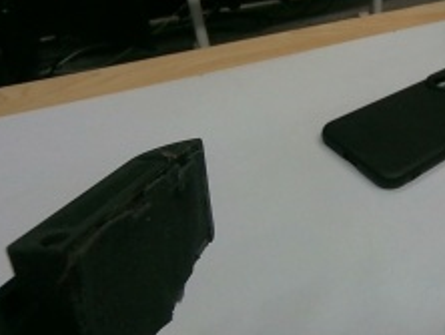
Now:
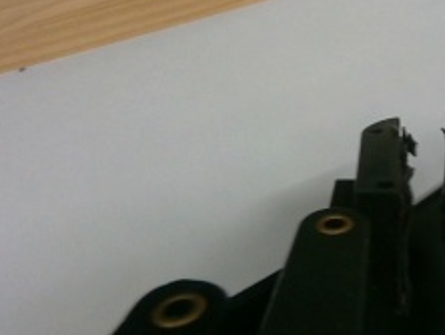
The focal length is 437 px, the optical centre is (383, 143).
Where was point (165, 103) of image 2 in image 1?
[269, 82]
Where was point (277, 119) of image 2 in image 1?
[318, 85]
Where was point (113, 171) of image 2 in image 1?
[253, 100]
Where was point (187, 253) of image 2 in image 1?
[290, 119]
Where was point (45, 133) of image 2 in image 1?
[220, 91]
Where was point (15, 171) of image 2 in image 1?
[212, 102]
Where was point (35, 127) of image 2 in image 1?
[215, 90]
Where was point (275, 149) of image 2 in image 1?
[319, 93]
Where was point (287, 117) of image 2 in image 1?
[323, 84]
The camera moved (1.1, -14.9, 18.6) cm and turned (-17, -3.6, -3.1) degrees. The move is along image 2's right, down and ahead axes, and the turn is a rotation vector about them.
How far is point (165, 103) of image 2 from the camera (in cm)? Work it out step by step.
Match in image 1: (269, 82)
Lens distortion: small
Without the rotation = (269, 82) rotated by (17, 3.6, 3.1) degrees = (296, -64)
Parallax in y = -64 − 103 = -167 px
Pixels from centre = -64 − 143 = -207 px
Depth = (focal length × move down − pixels from centre × move ahead) / parallax = (437 × (-14.9) − (-207) × 18.6) / (-167) = (-6511.3 − (-3850.2)) / (-167) = -2661.1 / (-167) = 15.9 cm
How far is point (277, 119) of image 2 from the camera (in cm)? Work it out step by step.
Match in image 1: (318, 85)
Lens distortion: small
Without the rotation = (318, 85) rotated by (17, 3.6, 3.1) degrees = (349, -59)
Parallax in y = -59 − 119 = -178 px
Pixels from centre = -59 − 143 = -202 px
Depth = (focal length × move down − pixels from centre × move ahead) / parallax = (437 × (-14.9) − (-202) × 18.6) / (-178) = (-6511.3 − (-3757.2)) / (-178) = -2754.1 / (-178) = 15.5 cm
